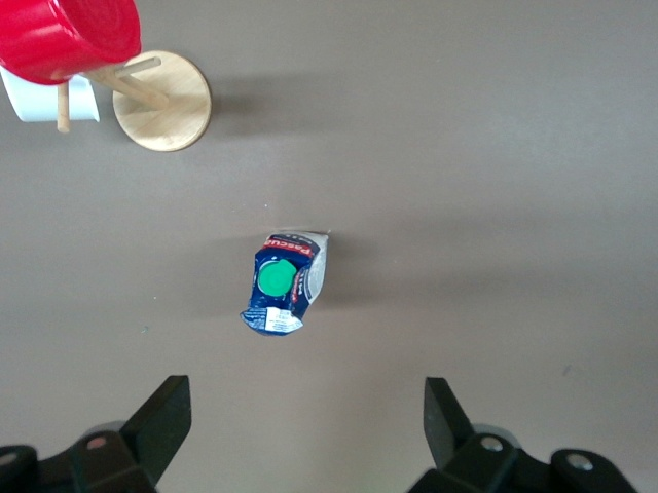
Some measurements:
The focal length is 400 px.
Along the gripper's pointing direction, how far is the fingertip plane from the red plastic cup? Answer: about 3.5 in
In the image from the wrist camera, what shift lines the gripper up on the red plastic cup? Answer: left: 6.2 in; up: 7.1 in
